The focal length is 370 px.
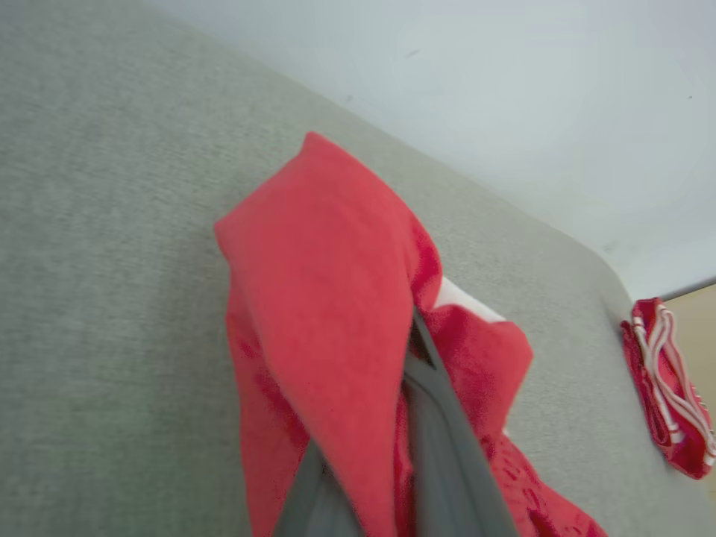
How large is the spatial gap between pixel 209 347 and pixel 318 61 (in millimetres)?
430

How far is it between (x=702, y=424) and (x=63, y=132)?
52.1cm

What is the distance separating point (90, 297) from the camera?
0.126 meters

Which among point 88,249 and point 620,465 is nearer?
point 88,249

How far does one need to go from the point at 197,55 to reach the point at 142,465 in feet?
0.712

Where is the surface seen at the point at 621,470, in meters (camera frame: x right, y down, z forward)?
(0.212, 0.164, 0.282)

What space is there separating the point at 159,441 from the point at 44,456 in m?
0.029

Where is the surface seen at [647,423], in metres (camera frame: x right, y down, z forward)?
(0.292, 0.157, 0.350)

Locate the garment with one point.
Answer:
(322,298)

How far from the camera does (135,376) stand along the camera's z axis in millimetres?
123

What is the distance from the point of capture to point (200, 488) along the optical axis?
120mm

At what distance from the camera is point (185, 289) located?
0.476 ft

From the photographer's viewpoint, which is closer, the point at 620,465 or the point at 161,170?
the point at 161,170

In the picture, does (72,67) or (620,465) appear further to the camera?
(620,465)

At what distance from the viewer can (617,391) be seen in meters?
0.341

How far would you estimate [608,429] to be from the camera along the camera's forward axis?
0.977ft

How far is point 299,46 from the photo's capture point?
1.440 ft

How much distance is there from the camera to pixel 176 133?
179 millimetres
